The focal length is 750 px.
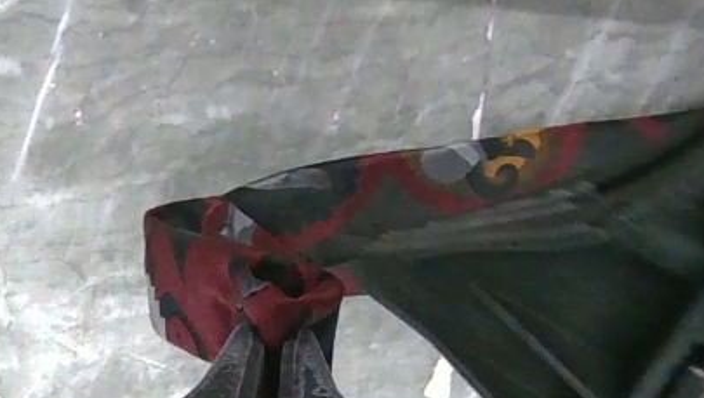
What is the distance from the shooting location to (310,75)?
229 millimetres

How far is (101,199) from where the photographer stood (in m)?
0.21

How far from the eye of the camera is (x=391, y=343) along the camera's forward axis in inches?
10.13

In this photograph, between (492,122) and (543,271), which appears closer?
(543,271)

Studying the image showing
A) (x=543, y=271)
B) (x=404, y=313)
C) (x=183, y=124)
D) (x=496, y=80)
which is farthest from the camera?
(x=496, y=80)

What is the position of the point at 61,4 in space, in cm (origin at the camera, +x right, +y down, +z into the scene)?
(-7.8, -5.2, 20.2)

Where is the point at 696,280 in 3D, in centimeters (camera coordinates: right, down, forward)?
(6.2, 1.5, 13.8)

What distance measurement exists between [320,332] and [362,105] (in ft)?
0.36

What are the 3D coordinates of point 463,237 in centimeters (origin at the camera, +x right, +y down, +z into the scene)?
(2.6, 0.9, 17.8)

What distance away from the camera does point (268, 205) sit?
0.720ft

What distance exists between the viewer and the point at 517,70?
25.1 centimetres

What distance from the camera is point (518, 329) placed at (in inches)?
6.96

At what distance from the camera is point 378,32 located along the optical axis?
0.765 feet

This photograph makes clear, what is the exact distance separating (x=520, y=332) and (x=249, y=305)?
0.07m

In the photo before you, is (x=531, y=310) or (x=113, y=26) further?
(x=113, y=26)

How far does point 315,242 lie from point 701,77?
156mm

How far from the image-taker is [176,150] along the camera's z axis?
220 millimetres

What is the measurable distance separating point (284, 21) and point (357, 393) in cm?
12.6

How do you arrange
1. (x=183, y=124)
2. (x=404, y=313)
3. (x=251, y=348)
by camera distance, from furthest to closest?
(x=183, y=124)
(x=404, y=313)
(x=251, y=348)

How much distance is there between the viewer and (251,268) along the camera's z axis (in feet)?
0.49

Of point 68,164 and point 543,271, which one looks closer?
point 543,271

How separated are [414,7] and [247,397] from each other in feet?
0.53
